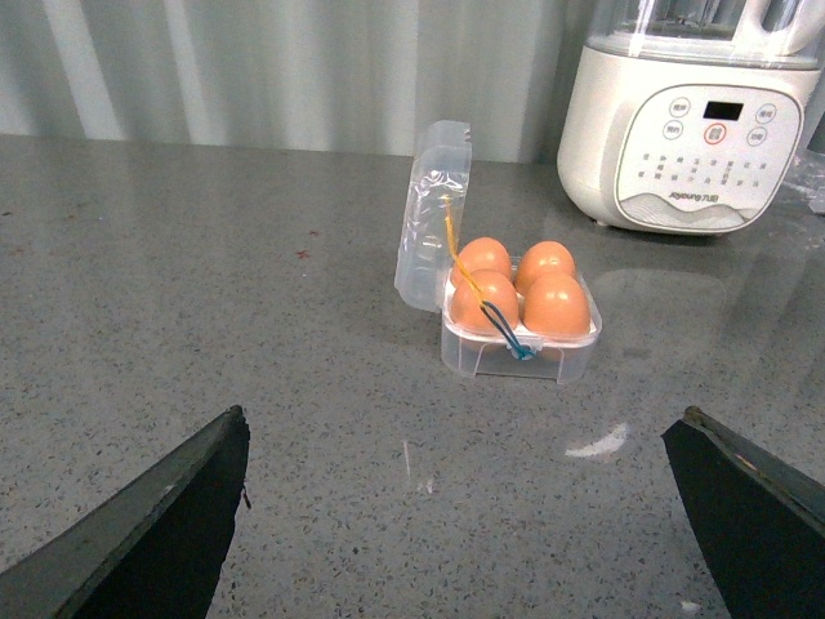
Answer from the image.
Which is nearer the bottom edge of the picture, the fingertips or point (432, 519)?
Point (432, 519) is closer to the bottom edge than the fingertips.
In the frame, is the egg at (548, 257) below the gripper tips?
No.
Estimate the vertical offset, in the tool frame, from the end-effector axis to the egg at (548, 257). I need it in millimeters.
The TCP, moving up or down in gripper coordinates to center on the egg at (548, 257), needs to go 69 mm down.
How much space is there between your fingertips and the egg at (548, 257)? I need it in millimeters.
The straight-line distance between the gripper tips and the egg at (548, 257) is 267 mm.
